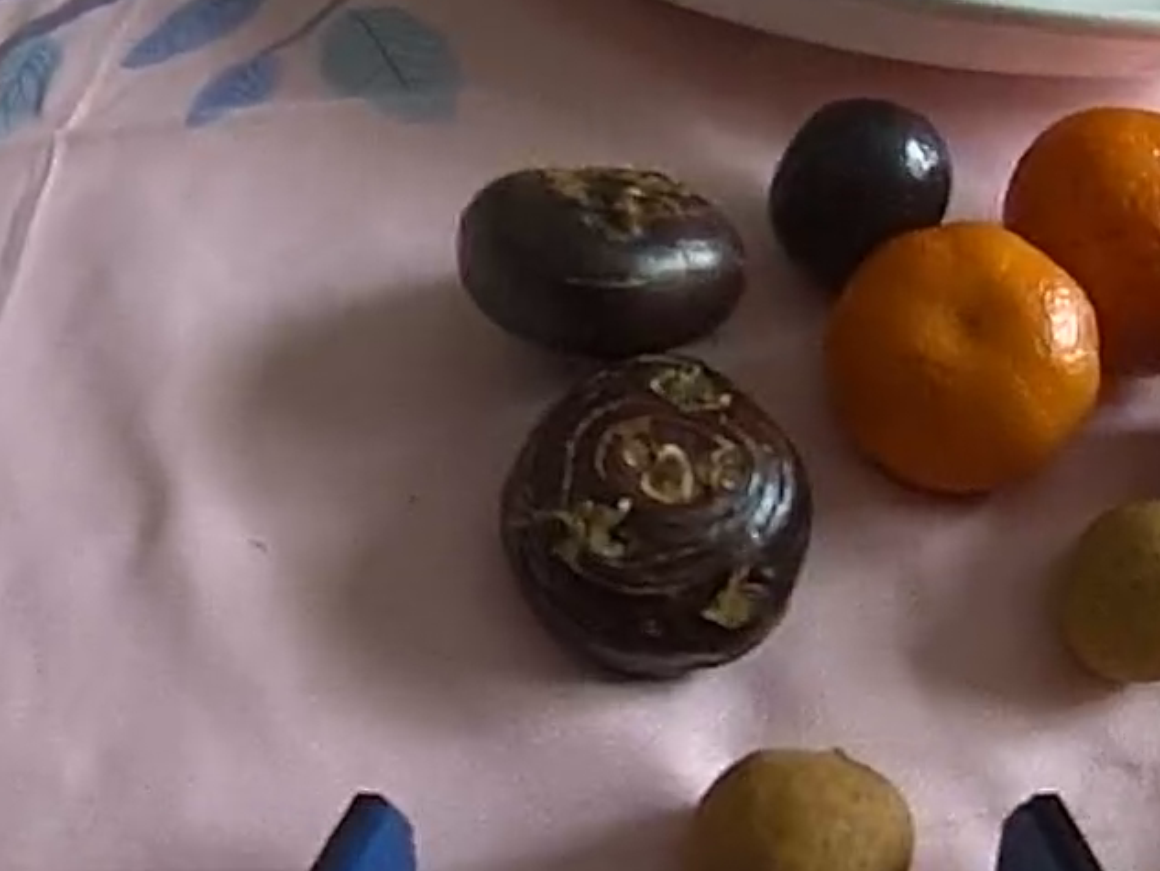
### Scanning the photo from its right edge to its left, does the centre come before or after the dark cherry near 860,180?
after

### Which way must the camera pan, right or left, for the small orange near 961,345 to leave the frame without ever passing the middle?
left

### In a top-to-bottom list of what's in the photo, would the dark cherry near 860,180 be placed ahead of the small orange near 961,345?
yes

